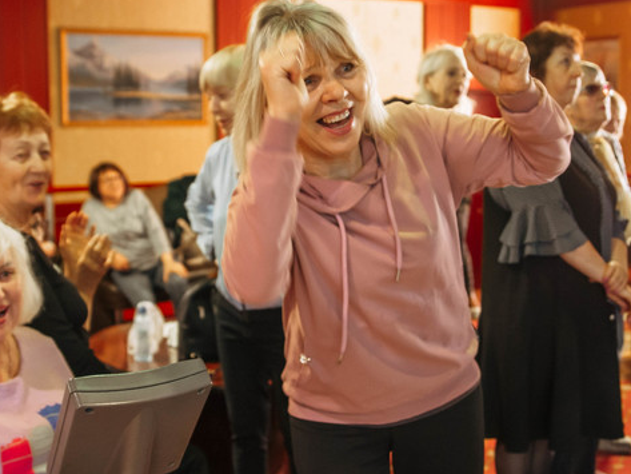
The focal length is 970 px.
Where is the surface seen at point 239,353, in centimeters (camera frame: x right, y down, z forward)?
(-23, 35, 294)

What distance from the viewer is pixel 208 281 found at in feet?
10.9

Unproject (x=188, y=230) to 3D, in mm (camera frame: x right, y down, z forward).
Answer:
(-766, -39, 5944)

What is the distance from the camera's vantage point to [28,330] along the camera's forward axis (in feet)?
7.38

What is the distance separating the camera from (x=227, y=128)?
3.07m

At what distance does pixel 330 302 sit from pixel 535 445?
1.44 meters

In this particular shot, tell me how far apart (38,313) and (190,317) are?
111 cm

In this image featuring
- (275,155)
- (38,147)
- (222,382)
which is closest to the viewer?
(275,155)

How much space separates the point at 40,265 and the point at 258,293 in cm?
105

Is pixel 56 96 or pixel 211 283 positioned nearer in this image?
pixel 211 283

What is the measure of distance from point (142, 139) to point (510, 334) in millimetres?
5444

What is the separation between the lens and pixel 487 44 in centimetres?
151

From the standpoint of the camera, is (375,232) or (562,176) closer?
(375,232)

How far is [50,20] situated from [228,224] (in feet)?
20.2

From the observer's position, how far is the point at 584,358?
2798 mm

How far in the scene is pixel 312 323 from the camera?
1.64 meters

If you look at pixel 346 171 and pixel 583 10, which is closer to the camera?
pixel 346 171

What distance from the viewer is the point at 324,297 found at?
5.30 feet

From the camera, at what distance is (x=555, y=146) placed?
63.2 inches

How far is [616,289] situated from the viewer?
105 inches

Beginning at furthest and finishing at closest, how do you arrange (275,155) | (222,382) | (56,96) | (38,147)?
1. (56,96)
2. (222,382)
3. (38,147)
4. (275,155)

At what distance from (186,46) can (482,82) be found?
648 cm

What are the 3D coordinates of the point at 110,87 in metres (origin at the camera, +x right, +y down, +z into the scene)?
(-1.55, -1.13, 7.51)
